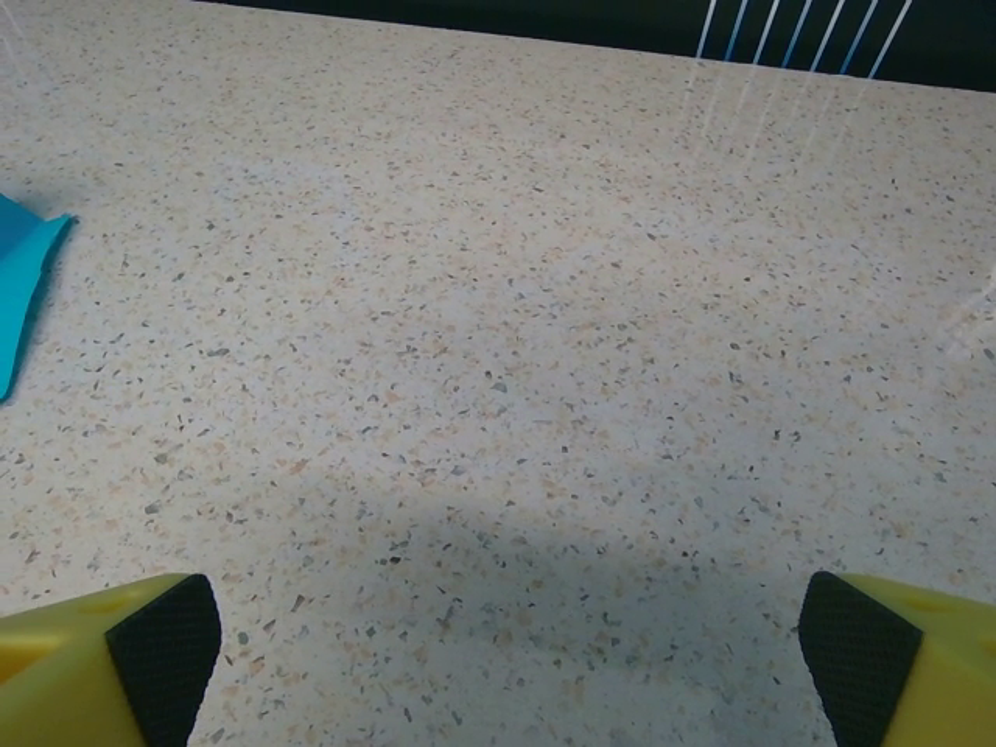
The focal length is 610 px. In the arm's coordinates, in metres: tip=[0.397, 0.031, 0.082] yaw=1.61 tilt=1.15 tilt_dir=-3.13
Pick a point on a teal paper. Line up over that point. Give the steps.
Teal paper: at (28, 237)
Where the gripper would land: (493, 711)
Gap right in the picture: about -0.191 m
Gap up in the picture: about 0.173 m
Picture right, in the arm's axes = (cos(yaw), sin(yaw)) = (cos(1.61), sin(1.61)) = (-0.039, 0.999)
Picture up, in the arm's axes = (-sin(yaw), cos(yaw)) = (-0.999, -0.039)
Move = gap right * picture right + gap up * picture up = -0.191 * (-0.039, 0.999) + 0.173 * (-0.999, -0.039) = (-0.165, -0.198) m
Goal = tip + move = (0.397, 0.031) + (-0.165, -0.198) = (0.232, -0.167) m
Distance to move = sqrt((-0.165)^2 + (-0.198)^2) = 0.258 m
Lined up before the move (within 0.02 m)? 0.258 >= 0.02, so no
